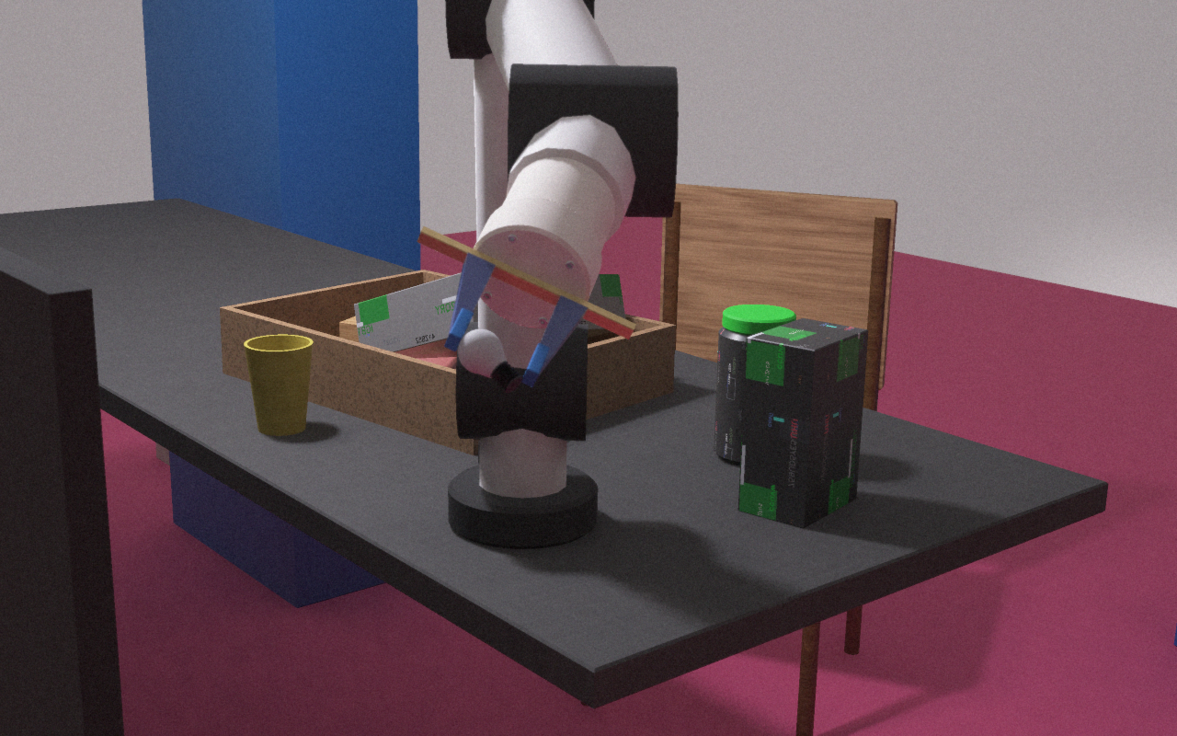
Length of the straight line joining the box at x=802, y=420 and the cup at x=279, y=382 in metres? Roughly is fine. About 0.5m
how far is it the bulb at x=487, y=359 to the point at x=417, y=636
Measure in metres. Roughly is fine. About 2.1m
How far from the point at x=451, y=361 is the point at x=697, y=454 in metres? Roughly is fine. About 0.4m
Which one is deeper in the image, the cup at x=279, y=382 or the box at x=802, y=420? The cup
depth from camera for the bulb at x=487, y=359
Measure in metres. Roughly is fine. About 0.7m
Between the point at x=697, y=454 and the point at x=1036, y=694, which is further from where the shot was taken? The point at x=1036, y=694
